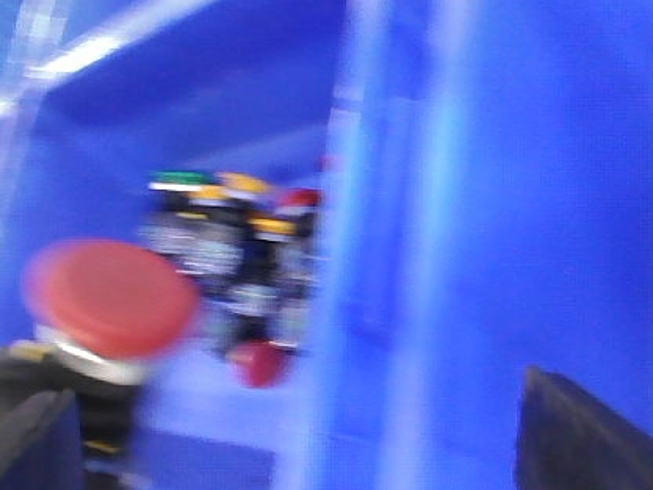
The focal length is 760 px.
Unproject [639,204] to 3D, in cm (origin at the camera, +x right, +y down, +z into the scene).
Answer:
(14.1, -1.9, 35.5)

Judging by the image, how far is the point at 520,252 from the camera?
11.23 inches

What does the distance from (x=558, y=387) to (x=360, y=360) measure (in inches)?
7.45

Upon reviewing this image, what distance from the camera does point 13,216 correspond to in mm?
613

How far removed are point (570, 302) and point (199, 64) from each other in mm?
321

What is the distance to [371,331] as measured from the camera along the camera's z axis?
30.1 cm

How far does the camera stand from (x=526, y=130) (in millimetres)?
299

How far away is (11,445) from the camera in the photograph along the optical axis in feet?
0.307

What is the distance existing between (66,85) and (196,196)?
135 mm

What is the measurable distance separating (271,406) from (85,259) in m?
0.352

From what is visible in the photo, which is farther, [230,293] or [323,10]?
[230,293]

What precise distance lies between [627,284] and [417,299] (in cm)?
12.5

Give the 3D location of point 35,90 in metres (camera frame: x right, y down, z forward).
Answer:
(-0.235, -0.125, 0.610)

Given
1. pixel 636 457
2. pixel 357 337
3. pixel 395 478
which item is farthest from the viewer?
pixel 357 337

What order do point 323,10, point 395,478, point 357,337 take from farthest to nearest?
1. point 323,10
2. point 357,337
3. point 395,478

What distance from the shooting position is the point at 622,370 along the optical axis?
323 millimetres

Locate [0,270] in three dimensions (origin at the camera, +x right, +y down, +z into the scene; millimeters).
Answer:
(-259, 20, 602)

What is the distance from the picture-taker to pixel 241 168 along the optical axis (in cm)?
61.7

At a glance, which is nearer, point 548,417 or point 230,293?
point 548,417

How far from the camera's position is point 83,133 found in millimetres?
652

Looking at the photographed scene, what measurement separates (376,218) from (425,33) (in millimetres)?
96

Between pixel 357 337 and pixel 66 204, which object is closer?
pixel 357 337

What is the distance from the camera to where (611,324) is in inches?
12.67
